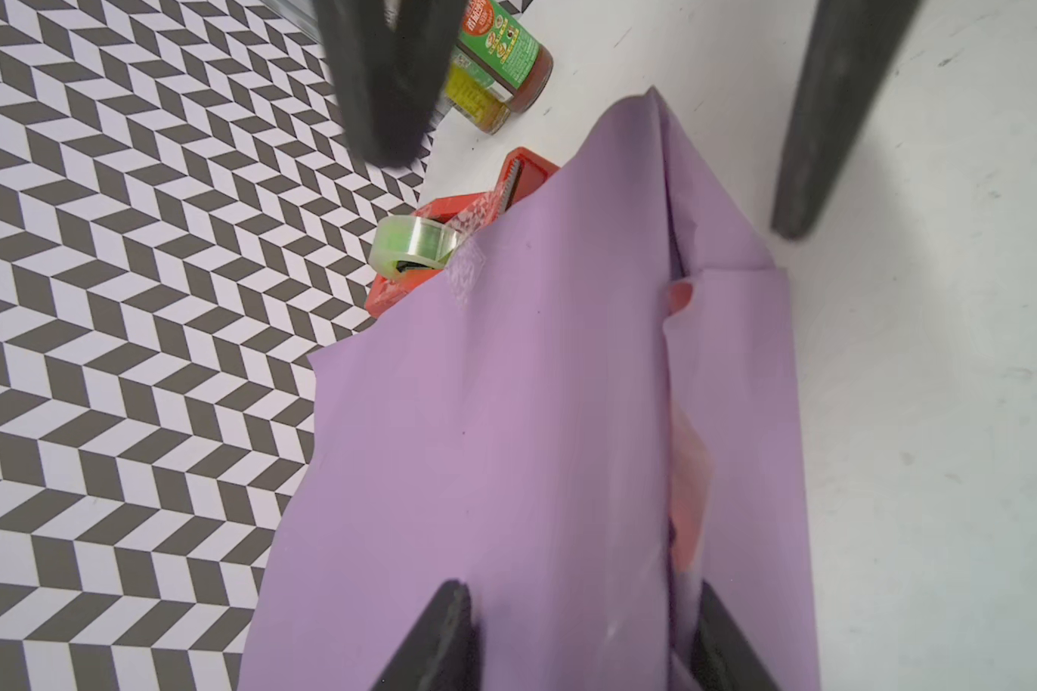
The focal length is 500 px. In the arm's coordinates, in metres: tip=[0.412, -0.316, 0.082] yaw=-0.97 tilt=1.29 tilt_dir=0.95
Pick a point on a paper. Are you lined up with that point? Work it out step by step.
Paper: pixel (515, 449)
Going straight down, the gripper lands at: (543, 591)
Error right in the image: about -0.001 m
Error up in the image: about 0.024 m
Image right, in the arm's axes = (cos(yaw), sin(yaw)) = (cos(-0.97), sin(-0.97)) = (0.565, -0.825)
Image up, in the arm's axes = (-sin(yaw), cos(yaw)) = (0.825, 0.565)
Move = error right * image right + error up * image up = -0.001 * (0.565, -0.825) + 0.024 * (0.825, 0.565) = (0.019, 0.014) m
Goal = tip + move = (0.412, -0.316) + (0.019, 0.014) = (0.431, -0.302) m
Distance to move = sqrt(0.019^2 + 0.014^2) = 0.024 m
Lined up (within 0.02 m)? 0.024 >= 0.02, so no
